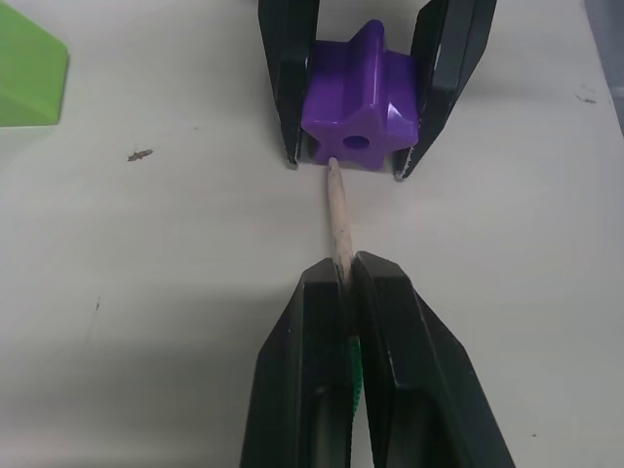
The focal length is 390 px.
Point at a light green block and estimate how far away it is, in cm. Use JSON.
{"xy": [33, 58], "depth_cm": 11.4}
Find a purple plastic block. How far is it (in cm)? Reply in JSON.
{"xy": [361, 112], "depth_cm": 9.2}
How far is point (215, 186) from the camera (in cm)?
11.0
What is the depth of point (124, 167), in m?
0.113
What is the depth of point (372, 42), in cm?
9.5
